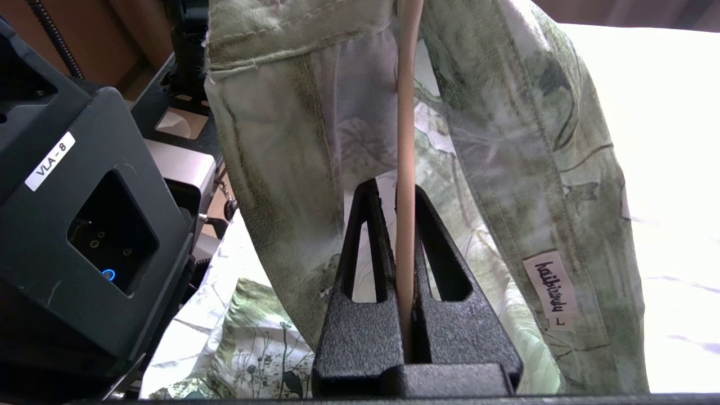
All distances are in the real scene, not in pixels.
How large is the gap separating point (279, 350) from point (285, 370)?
0.017m

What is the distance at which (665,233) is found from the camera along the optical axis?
0.400 metres

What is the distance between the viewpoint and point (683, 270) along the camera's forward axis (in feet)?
1.228

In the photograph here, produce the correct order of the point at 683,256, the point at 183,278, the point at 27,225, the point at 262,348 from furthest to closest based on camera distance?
the point at 183,278
the point at 683,256
the point at 262,348
the point at 27,225

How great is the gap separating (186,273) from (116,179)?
0.211 meters

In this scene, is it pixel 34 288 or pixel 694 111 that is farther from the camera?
pixel 694 111

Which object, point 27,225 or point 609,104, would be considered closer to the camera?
point 27,225

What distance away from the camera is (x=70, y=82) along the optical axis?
0.698 feet

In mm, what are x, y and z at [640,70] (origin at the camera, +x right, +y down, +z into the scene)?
(453, -218, 586)

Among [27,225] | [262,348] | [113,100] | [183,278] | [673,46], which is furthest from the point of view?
[673,46]

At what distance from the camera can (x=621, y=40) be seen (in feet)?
2.058

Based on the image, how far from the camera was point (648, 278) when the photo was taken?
14.64 inches

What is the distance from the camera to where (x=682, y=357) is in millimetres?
325

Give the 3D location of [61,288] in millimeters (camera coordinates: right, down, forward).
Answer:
(-201, 57, 241)

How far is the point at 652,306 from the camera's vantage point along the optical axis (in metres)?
0.355

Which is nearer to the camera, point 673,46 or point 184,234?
point 184,234

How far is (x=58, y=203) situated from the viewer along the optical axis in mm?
215

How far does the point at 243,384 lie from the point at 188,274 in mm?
201

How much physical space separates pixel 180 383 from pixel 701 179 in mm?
625

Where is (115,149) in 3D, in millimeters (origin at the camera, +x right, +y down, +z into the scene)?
(-177, -39, 259)

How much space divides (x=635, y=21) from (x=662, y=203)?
1.153 meters

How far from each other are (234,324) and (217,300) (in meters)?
0.066

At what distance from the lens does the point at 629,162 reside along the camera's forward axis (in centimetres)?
47.1
